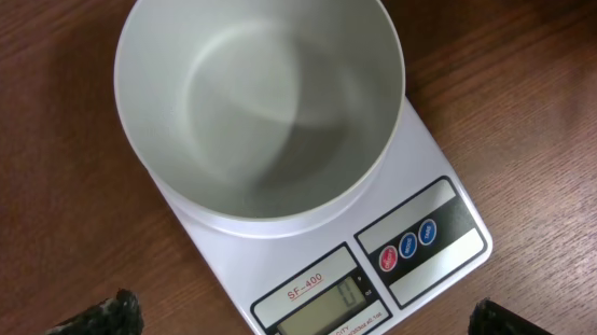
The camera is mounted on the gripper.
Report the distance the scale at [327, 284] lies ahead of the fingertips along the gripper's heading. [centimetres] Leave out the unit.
9.1
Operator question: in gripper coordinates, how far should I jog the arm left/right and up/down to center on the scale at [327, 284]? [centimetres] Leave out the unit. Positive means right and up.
0.9, -6.7
